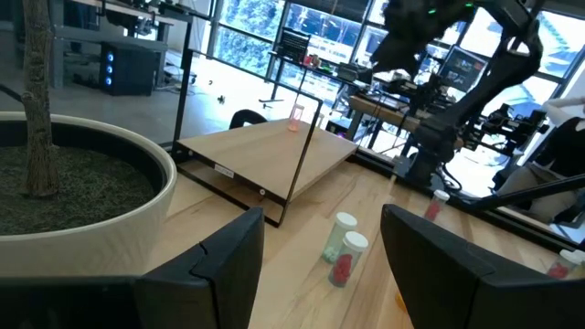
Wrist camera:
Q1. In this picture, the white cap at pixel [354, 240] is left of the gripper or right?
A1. right

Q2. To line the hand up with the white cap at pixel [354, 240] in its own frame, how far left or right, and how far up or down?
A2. 5.3 cm to the right, 12.9 cm down

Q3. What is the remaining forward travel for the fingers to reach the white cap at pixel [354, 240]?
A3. roughly 17.9 cm

